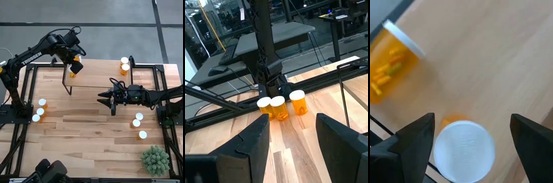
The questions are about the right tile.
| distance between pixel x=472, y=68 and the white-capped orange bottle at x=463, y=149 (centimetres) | 11 |
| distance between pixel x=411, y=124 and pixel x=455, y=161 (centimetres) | 3 |
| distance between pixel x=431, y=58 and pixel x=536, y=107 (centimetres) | 14 |
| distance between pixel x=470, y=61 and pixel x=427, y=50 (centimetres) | 5 |
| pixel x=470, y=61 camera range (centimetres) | 19 |
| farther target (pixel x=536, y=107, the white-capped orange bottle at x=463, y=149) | pixel x=536, y=107 |
